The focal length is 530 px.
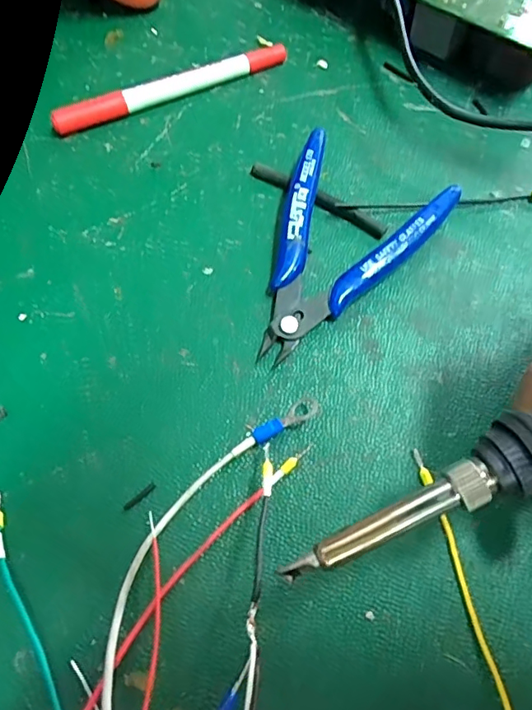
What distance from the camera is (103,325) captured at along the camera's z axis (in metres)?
0.23

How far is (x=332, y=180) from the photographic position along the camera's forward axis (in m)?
0.27

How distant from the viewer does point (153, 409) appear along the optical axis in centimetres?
20.9

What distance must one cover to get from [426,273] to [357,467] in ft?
0.33

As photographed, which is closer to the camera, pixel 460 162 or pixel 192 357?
pixel 192 357

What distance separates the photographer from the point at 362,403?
21.2 cm

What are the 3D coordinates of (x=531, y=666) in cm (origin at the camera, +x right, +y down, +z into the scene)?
(8.6, 10.1, 17.0)

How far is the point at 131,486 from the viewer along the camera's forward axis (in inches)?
7.62

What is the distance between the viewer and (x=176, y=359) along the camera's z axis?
0.719ft

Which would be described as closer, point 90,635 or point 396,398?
point 90,635

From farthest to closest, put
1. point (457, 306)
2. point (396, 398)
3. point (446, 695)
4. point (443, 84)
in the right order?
point (443, 84) > point (457, 306) > point (396, 398) > point (446, 695)

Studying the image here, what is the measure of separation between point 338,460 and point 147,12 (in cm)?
31.1

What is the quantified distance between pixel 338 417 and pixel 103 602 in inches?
4.18

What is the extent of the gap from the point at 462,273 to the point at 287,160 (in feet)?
0.35

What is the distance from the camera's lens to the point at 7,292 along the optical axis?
0.23 m

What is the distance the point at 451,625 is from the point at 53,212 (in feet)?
0.79

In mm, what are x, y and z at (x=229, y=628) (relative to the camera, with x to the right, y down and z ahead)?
(-12, 90, 174)

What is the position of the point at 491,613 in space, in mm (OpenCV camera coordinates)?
(76, 87, 178)

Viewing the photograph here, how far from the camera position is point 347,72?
31.3 cm

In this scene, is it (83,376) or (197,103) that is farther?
(197,103)

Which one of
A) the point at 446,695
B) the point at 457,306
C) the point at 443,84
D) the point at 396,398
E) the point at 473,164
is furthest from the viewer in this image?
the point at 443,84

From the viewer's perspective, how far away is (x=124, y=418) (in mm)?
206

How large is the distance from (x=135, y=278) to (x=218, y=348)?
0.05 meters
